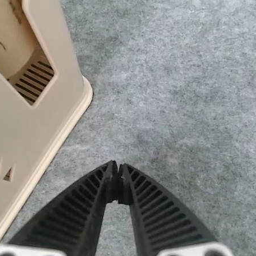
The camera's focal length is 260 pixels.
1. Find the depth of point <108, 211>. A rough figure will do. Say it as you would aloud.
One hundred sixty-seven millimetres.
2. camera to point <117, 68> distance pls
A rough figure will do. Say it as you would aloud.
Two hundred four millimetres.
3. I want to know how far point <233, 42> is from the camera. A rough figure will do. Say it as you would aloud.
Two hundred nine millimetres.
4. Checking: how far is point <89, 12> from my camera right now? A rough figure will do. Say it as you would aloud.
Two hundred twenty-four millimetres.
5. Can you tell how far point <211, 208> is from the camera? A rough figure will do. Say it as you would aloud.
One hundred sixty-six millimetres.
